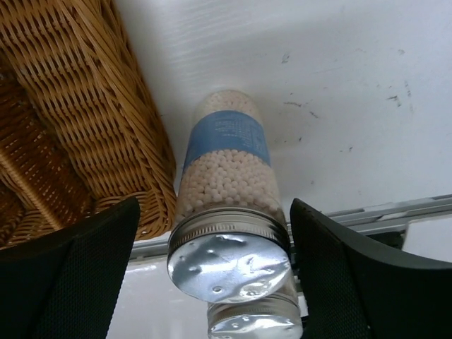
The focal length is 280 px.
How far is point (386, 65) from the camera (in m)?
0.215
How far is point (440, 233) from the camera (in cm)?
33.0
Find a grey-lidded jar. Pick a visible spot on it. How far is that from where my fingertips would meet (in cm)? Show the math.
Where the fingertips would meet: pixel (214, 204), depth ≈ 14.9 cm
Grey-lidded jar: pixel (270, 317), depth ≈ 14.8 cm
Ahead = object depth − fingertip depth = 14.8 − 14.9 = -0.1 cm
Right of the fingertips ≈ 3.0 cm
Down from the fingertips ≈ 6.1 cm
Straight-line distance = √(ahead² + right² + down²) = √((-0.1)² + 3.0² + 6.1²) = 6.8 cm
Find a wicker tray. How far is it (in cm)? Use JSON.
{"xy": [66, 49], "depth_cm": 19.8}
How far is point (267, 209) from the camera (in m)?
0.124
